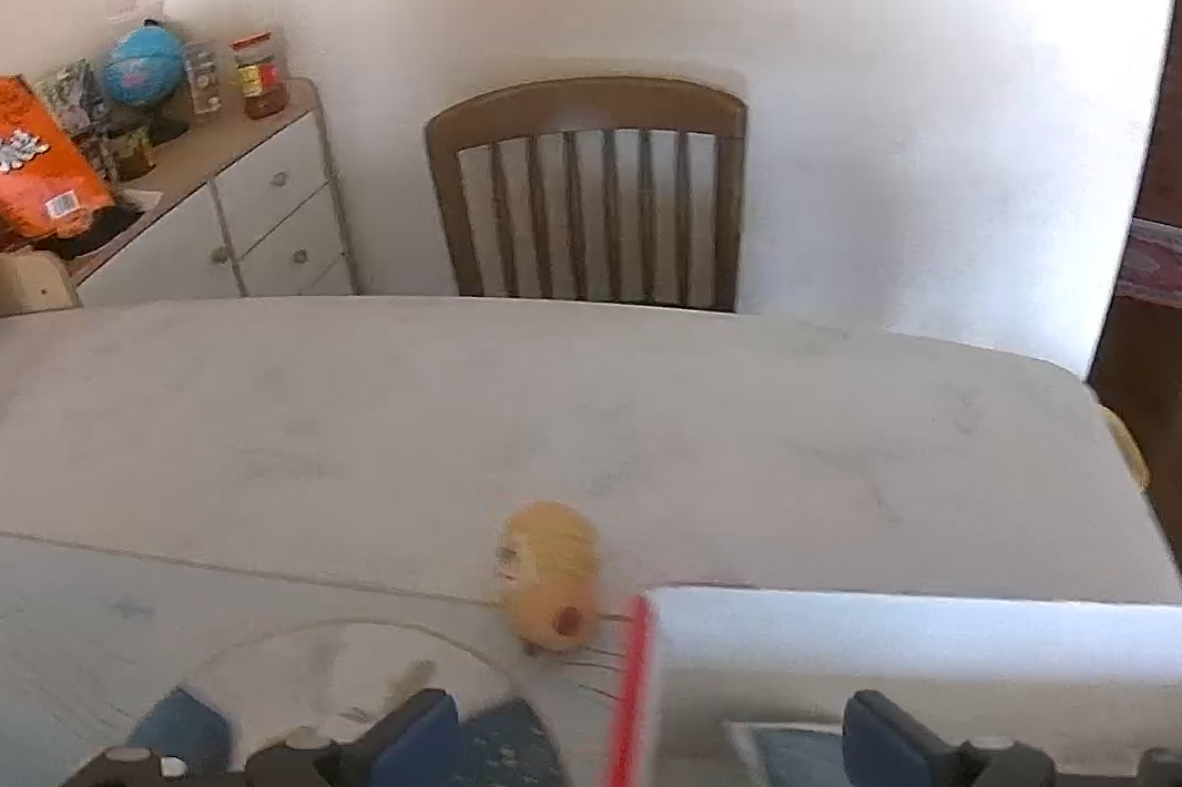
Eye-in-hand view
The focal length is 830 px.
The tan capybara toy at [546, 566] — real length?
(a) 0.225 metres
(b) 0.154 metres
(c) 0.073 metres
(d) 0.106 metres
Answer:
(c)
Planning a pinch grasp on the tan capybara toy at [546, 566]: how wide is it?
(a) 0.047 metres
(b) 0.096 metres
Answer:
(a)
